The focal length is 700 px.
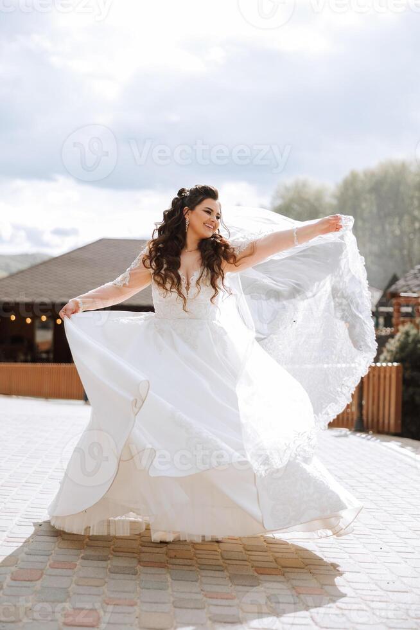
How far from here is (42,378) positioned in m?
21.6

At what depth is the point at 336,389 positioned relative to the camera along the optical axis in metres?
5.54

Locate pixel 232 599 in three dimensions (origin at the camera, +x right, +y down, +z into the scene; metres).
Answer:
(0.12, 1.52, 3.76)

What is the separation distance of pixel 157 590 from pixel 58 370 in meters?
18.0

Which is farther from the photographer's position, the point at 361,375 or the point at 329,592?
the point at 361,375

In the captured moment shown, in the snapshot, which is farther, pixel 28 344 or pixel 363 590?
pixel 28 344

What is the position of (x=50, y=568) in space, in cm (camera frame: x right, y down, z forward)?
(-93, 147, 409)

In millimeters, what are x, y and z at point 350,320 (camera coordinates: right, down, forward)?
(1148, 44, 5742)

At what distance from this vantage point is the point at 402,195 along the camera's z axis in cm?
5391

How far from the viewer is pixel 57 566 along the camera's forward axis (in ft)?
13.6

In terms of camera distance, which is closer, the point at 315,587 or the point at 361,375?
the point at 315,587

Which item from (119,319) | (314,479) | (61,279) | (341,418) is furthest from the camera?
(61,279)

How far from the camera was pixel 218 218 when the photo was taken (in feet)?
17.0

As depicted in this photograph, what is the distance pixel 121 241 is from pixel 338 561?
29.1 meters

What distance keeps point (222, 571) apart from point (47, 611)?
1192mm

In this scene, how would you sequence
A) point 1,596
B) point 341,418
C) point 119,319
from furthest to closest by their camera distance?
point 341,418 > point 119,319 > point 1,596

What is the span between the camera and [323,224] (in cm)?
490

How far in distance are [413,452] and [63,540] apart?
6.32m

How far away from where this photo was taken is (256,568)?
436 cm

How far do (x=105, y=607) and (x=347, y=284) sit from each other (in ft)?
10.5

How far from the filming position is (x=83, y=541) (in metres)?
4.73

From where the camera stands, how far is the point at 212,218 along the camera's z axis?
510 cm

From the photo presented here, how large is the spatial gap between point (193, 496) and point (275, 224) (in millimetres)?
2304
